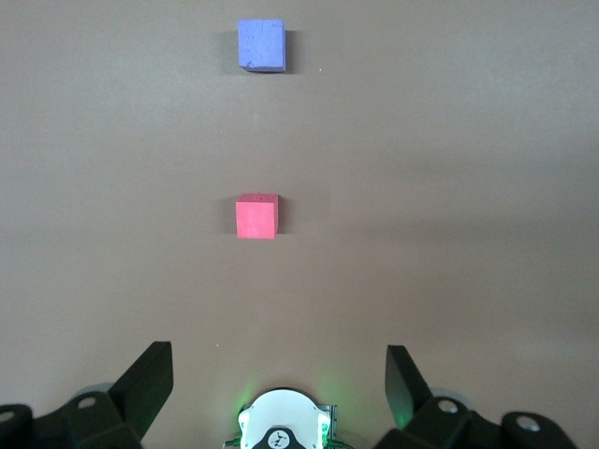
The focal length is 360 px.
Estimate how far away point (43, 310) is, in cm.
69.4
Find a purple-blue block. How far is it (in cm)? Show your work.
Pixel: (260, 35)
Edge pixels: (239, 45), (284, 45)
Size in the image = 284 - 239 = 45 px
Actual size ≈ 6.3 cm
Distance from the camera = focal length · actual size / size in the image = 360 · 6.3 / 45 = 50.4 cm
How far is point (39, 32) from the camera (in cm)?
54.9
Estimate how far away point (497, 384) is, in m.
0.718
